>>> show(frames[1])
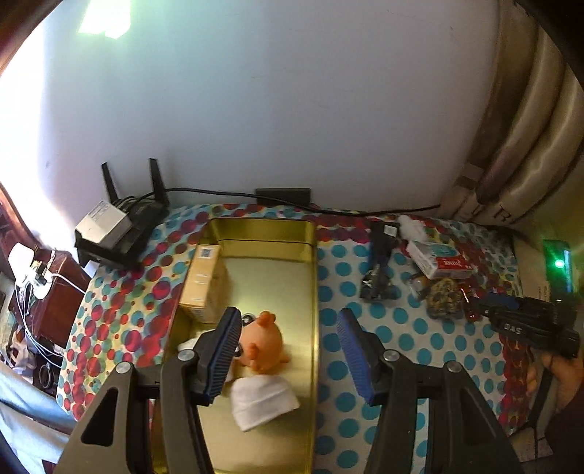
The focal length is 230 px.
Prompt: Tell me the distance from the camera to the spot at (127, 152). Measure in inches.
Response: 12.5

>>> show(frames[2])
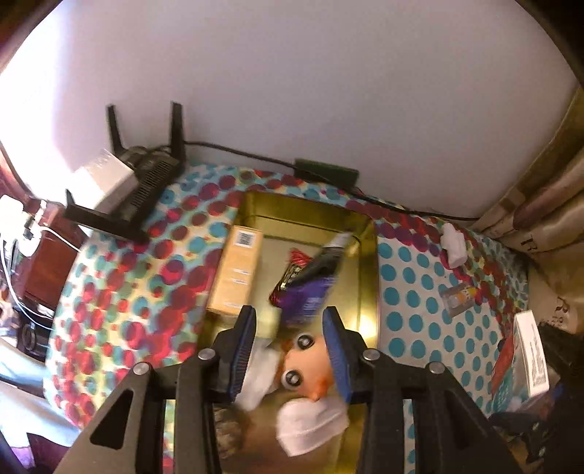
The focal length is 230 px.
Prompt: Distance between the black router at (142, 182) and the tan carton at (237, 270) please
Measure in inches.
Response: 8.0

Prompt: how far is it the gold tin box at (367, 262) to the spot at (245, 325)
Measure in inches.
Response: 7.0

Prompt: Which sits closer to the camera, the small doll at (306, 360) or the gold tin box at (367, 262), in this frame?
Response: small doll

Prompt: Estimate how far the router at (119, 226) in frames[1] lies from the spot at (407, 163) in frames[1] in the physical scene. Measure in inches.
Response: 19.5

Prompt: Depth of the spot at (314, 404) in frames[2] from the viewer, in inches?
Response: 6.0

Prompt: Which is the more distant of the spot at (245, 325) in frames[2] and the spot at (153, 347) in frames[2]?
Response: spot at (153, 347) in frames[2]

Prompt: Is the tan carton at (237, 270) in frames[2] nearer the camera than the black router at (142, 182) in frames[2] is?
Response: yes

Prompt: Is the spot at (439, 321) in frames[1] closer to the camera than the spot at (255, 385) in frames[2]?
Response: no

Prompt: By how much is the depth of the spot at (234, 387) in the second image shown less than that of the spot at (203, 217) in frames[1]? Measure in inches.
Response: 12.3

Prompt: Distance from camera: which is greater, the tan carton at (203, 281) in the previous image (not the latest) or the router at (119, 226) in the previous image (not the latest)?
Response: router

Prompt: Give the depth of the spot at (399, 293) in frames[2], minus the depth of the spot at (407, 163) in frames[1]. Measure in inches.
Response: -2.5

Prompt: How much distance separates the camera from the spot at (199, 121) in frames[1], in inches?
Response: 11.4

